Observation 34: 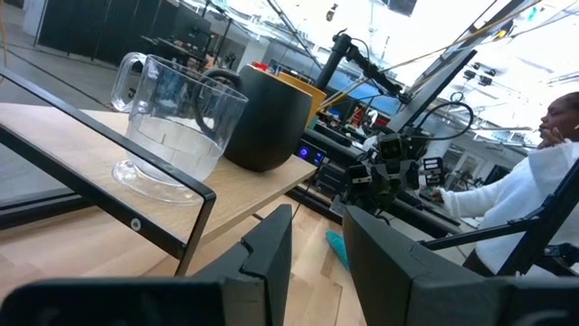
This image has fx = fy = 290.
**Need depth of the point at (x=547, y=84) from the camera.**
3997 mm

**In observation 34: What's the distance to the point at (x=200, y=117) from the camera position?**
200 mm

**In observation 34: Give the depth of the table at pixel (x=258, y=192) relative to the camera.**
295 mm

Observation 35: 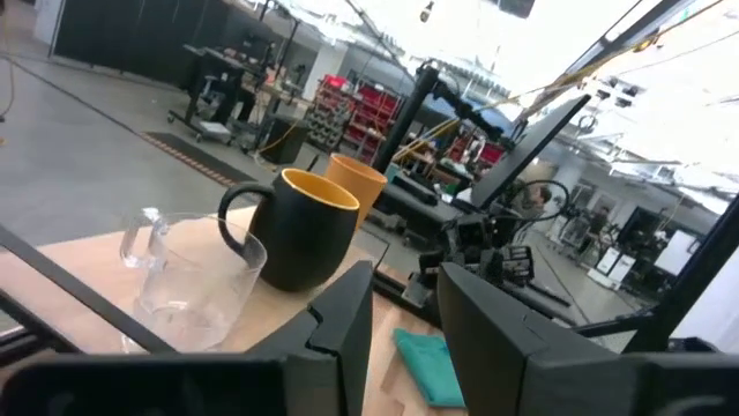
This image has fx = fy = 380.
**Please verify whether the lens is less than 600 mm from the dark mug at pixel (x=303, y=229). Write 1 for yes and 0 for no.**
1

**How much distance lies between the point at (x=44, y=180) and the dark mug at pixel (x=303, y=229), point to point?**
2257 mm

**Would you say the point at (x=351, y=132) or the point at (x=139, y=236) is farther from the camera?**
the point at (x=351, y=132)

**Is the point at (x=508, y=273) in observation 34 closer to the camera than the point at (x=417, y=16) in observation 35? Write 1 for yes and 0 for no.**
1

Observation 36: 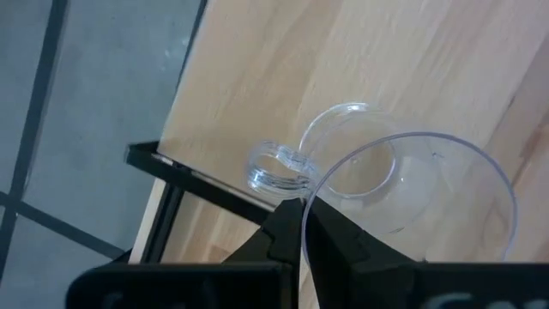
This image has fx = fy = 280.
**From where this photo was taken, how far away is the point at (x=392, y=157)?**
177 mm

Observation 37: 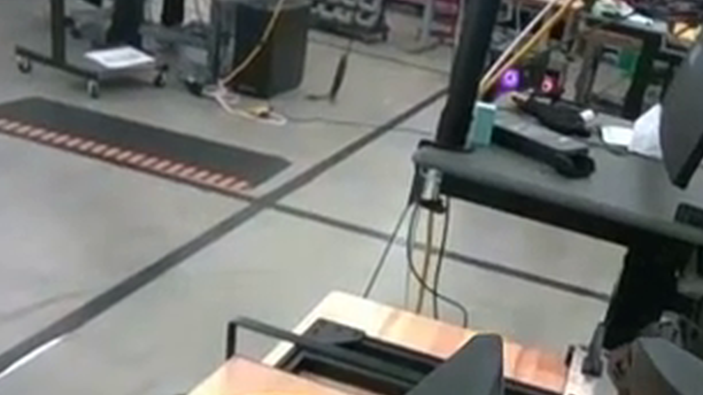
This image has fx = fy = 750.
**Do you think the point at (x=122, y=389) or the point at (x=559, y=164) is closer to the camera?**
the point at (x=559, y=164)

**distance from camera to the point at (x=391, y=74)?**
5303 mm

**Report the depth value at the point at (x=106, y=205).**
3223 mm

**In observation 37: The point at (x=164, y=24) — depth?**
4753 mm

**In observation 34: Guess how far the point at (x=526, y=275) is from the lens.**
705 mm

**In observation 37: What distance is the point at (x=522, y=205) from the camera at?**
1187 mm

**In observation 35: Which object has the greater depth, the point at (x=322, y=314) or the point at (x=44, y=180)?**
the point at (x=44, y=180)

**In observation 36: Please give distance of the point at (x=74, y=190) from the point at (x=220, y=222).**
1155 mm

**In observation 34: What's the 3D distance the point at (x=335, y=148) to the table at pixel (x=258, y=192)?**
852 mm

